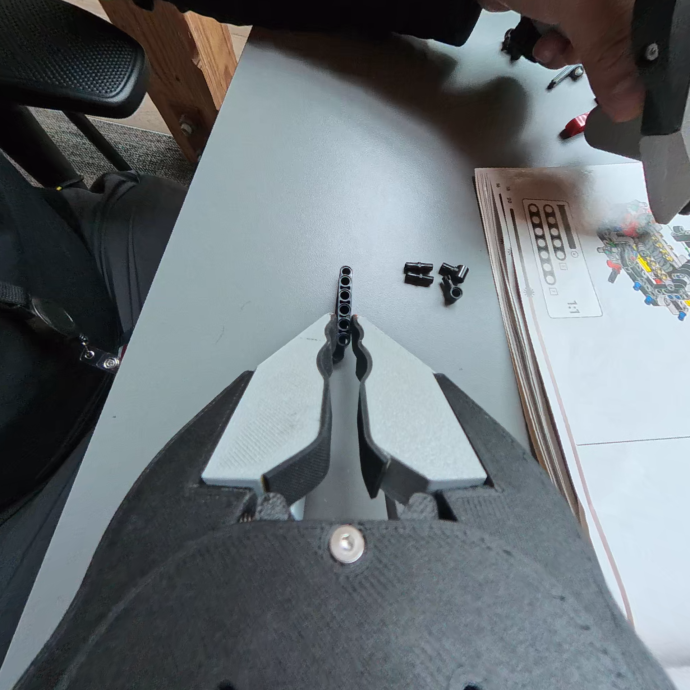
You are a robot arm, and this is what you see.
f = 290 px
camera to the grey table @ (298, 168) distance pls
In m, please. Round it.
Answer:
That's 0.19 m.
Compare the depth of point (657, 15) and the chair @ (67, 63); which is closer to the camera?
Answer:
That would be point (657, 15).
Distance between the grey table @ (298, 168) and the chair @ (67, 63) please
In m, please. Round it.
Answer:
They're about 0.19 m apart.
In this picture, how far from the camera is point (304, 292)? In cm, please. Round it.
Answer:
It's 17 cm away.
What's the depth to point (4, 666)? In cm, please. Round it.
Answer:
It's about 13 cm away.
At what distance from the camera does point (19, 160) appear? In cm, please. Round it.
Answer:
Somewhere near 30 cm.
